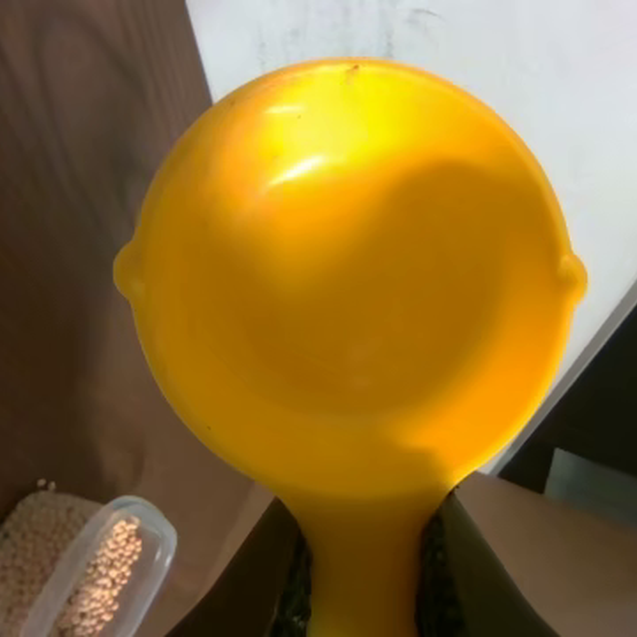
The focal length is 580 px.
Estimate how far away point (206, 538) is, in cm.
81.7
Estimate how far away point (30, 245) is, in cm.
32.7
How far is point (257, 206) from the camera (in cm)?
9.1
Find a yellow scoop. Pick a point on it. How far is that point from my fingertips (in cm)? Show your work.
Where the fingertips would meet: pixel (366, 522), depth ≈ 9.5 cm
Yellow scoop: pixel (351, 273), depth ≈ 9.5 cm
Ahead = object depth - fingertip depth = 9.5 - 9.5 = 0.0 cm
Right of the fingertips ≈ -0.2 cm
Down from the fingertips ≈ -4.1 cm
Distance = √(ahead² + right² + down²) = √(0.0² + (-0.2)² + (-4.1)²) = 4.1 cm
